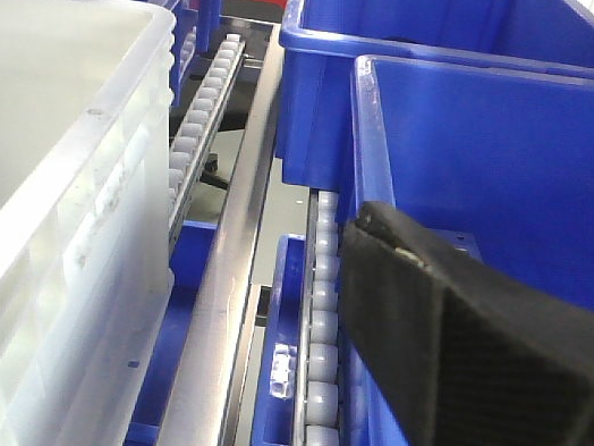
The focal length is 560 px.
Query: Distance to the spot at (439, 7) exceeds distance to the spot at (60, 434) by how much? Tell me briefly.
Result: Looks like 67.8cm.
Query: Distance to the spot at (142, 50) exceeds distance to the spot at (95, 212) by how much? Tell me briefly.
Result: Looks like 4.8cm.
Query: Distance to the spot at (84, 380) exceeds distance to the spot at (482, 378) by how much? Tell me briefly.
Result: Looks like 22.7cm.
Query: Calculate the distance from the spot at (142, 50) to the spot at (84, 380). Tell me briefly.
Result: 17.9cm
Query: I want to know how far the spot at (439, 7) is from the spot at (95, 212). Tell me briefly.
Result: Looks like 85.0cm.
